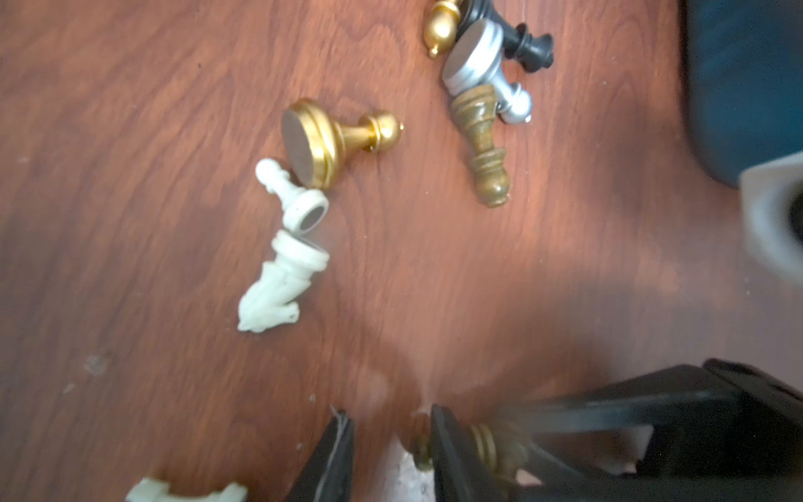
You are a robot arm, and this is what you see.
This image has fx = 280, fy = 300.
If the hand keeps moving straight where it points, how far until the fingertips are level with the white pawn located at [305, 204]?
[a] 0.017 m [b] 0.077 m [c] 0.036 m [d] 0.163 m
[a]
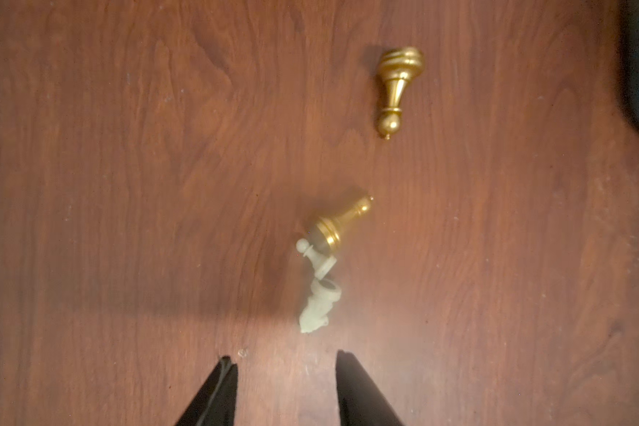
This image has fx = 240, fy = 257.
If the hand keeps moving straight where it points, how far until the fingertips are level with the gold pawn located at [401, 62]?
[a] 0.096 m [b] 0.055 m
[a]
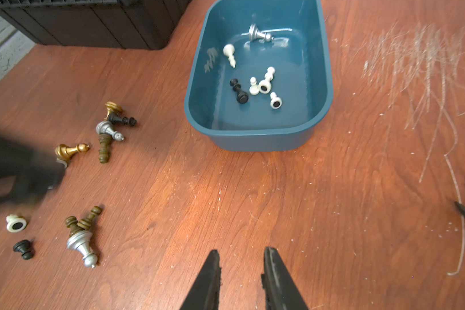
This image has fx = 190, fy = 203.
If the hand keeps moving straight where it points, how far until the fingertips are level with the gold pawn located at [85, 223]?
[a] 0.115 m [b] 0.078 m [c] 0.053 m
[a]
